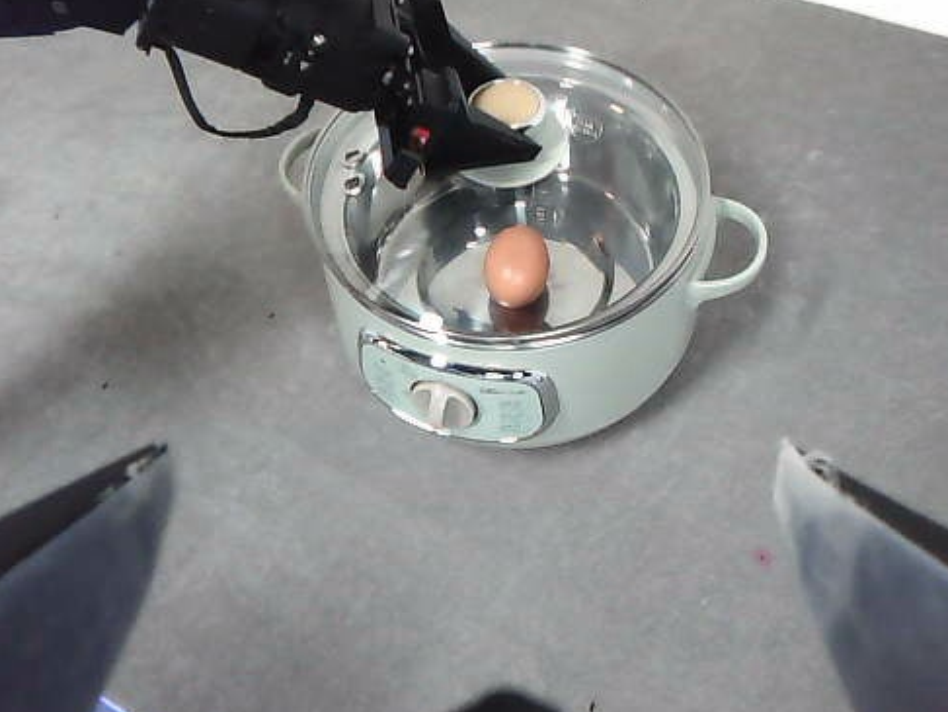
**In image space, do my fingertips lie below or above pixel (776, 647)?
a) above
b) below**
a

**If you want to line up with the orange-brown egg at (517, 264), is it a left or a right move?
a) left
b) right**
b

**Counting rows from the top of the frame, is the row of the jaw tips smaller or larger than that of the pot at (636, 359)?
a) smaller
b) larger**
b

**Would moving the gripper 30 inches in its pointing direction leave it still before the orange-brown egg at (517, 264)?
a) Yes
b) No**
b

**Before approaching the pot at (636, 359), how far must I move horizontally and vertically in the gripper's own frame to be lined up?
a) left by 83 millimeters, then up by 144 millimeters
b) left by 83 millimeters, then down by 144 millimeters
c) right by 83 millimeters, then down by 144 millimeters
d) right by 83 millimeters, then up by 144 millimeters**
c

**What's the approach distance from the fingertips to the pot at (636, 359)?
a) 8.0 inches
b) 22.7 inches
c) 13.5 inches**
c

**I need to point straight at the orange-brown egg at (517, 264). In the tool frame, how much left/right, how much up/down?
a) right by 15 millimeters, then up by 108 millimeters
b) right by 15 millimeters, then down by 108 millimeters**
b

